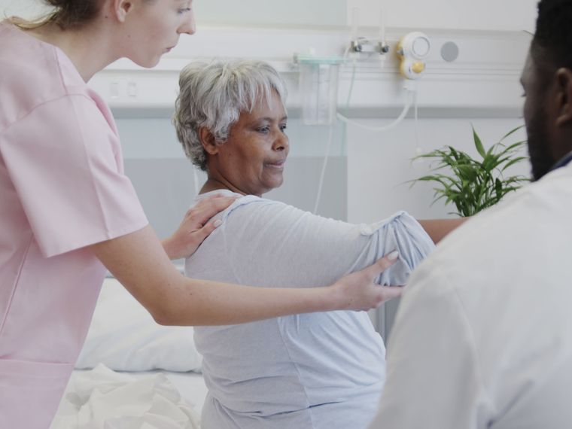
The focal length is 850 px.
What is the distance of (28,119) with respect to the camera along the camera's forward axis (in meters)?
1.04

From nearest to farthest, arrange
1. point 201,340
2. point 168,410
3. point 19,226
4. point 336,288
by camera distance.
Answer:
point 19,226 → point 336,288 → point 201,340 → point 168,410

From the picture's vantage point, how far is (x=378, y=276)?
4.51 feet

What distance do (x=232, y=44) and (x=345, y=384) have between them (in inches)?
63.7

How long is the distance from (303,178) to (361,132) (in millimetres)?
309

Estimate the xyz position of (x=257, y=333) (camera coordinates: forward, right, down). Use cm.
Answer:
(149, -5, 21)

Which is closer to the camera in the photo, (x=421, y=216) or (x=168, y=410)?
(x=168, y=410)

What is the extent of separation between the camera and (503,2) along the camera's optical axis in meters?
3.26

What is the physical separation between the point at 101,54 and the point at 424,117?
2158mm

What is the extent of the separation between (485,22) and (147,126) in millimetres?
1362

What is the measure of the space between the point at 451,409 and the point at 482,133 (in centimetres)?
273

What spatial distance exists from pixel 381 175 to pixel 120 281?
2.14m

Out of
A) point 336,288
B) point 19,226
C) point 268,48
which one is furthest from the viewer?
point 268,48

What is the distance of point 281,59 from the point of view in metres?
2.89

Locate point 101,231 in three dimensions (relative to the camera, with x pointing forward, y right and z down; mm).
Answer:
(1053, -230, 21)

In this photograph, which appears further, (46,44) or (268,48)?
(268,48)

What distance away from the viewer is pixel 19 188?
1025mm

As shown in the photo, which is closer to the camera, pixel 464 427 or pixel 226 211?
pixel 464 427

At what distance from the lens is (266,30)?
2.87m

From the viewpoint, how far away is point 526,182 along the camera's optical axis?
3.33 m

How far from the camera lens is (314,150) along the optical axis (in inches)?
116

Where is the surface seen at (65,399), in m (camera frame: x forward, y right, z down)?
(2.25, -0.58, 0.49)

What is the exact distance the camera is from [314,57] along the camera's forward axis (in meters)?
2.85
